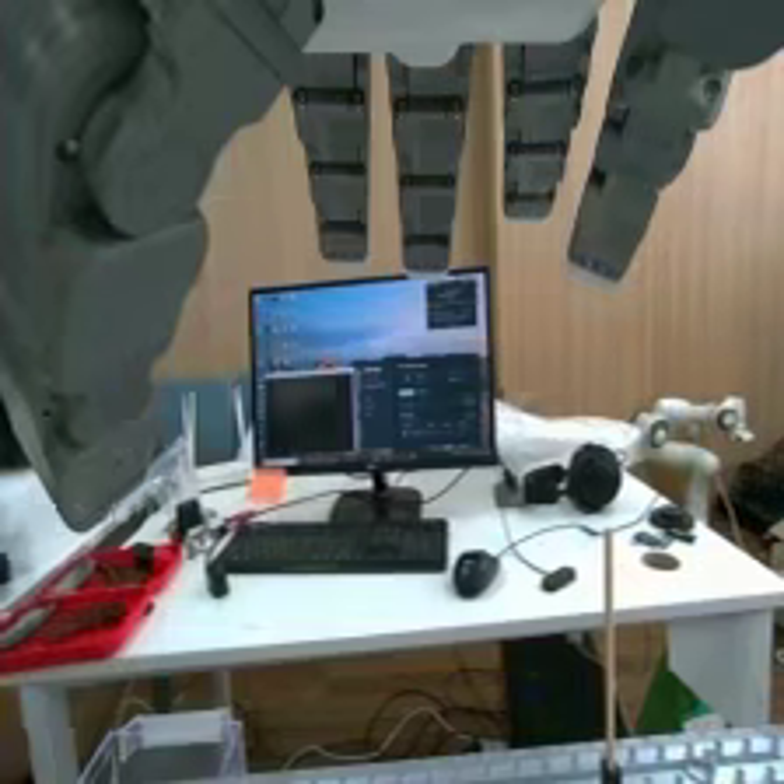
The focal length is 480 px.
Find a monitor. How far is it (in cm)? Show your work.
Location: (376, 376)
Opposite edges: (252, 388), (493, 375)
Size in the image = sqrt((493 - 252)^2 + (388 - 375)^2) = 241 px
Real size ≈ 54.2 cm
Distance from the camera = focal length * real size / size in the image = 480 * 54.2 / 241 = 108.0 cm
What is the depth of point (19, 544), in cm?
96.6
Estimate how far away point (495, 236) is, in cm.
267.9
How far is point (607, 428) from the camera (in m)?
1.16
